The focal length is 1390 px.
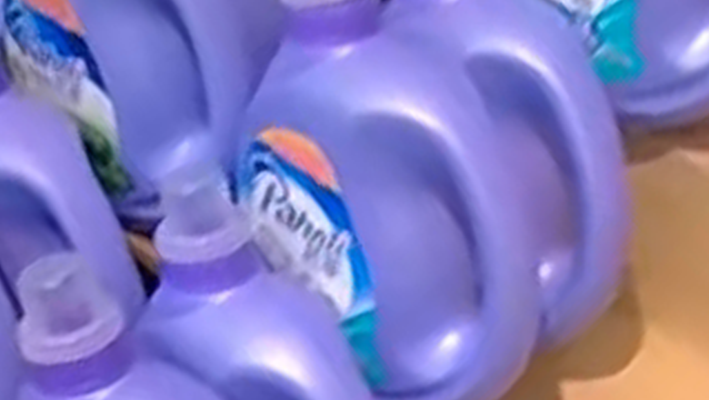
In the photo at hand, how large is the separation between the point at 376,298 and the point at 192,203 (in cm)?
12.2

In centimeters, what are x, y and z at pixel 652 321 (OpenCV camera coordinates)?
(20.6, 8.4, 95.0)

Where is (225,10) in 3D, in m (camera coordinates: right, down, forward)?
(-0.085, -0.126, 0.933)

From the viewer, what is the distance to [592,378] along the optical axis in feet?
3.07

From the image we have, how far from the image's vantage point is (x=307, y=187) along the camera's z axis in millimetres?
826

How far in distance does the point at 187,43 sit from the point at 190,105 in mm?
48

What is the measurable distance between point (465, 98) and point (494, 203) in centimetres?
6.3

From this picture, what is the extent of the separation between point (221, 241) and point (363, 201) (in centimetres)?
8.9

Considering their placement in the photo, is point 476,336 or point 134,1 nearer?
point 476,336

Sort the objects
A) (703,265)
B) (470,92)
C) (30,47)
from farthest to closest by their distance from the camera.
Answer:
1. (30,47)
2. (703,265)
3. (470,92)

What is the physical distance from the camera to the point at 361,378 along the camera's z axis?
0.82 meters

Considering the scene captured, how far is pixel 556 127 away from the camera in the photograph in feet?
2.69

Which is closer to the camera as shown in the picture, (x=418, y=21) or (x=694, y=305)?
(x=418, y=21)

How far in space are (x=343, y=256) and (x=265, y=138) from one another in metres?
0.09

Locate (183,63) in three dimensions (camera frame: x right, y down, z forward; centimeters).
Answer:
(-11.5, -9.2, 94.4)

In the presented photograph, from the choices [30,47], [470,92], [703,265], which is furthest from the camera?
[30,47]

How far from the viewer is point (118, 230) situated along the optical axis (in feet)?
3.22

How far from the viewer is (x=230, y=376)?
814 mm

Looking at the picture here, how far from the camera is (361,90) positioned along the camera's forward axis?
2.554ft

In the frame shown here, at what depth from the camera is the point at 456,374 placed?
0.83m

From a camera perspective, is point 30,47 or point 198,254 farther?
point 30,47

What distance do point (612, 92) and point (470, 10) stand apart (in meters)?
0.11

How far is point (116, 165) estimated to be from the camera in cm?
99.2
